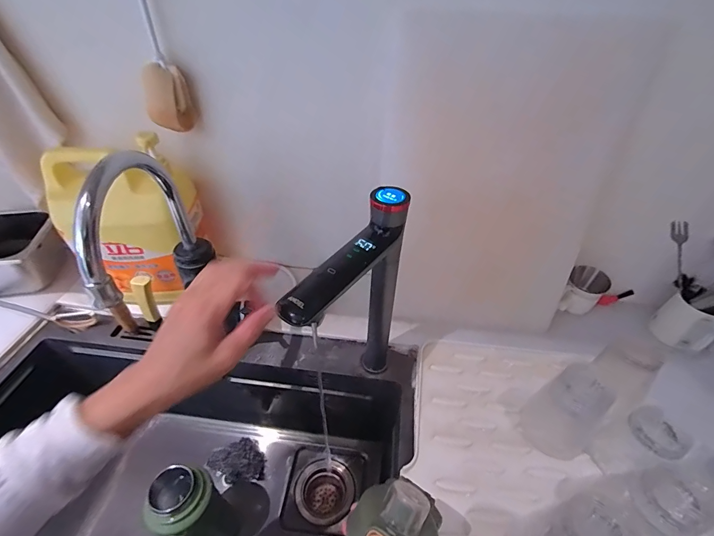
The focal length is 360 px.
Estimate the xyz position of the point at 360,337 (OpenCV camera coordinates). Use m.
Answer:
(0.007, 0.126, 0.639)

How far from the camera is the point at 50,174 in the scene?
0.549 m

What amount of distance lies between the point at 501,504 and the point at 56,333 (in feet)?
2.518

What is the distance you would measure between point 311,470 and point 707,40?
0.987 m

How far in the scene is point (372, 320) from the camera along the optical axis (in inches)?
20.78

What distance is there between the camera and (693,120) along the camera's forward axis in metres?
0.602

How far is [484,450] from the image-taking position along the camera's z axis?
0.485 m

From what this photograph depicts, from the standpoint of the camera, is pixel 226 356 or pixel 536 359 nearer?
pixel 226 356

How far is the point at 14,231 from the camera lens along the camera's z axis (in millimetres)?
667

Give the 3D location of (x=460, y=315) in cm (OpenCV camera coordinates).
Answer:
(18.5, 8.6, 64.1)

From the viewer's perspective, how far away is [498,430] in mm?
506

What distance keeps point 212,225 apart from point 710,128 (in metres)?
0.866

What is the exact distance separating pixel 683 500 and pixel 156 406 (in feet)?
1.642

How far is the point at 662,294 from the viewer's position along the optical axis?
67.1 centimetres

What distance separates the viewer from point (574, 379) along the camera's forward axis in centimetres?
44.3

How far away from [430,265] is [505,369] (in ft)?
0.718

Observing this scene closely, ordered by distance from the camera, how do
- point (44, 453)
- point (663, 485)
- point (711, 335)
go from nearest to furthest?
point (44, 453), point (663, 485), point (711, 335)

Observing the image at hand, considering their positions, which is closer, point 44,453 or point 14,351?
point 44,453

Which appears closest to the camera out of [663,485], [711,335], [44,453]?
[44,453]

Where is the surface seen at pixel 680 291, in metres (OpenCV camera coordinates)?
(0.554, 0.042, 0.615)

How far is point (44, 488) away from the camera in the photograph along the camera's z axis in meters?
0.235

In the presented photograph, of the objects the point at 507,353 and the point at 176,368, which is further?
the point at 507,353

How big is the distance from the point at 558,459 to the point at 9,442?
1.907 feet
